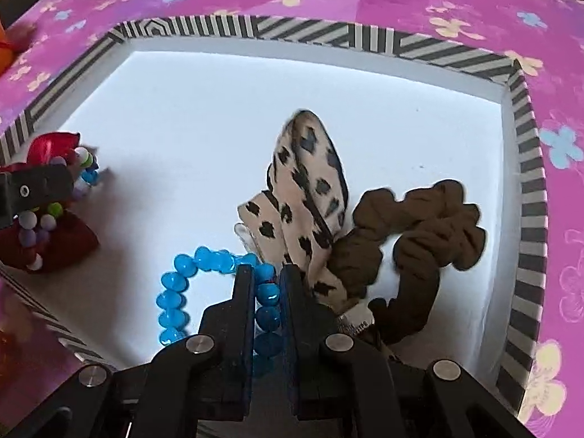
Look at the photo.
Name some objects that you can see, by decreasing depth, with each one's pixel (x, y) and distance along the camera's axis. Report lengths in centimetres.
brown scrunchie: [438, 230]; 13.1 cm
leopard print hair tie: [299, 216]; 11.9 cm
colorful bead bracelet: [267, 343]; 11.8 cm

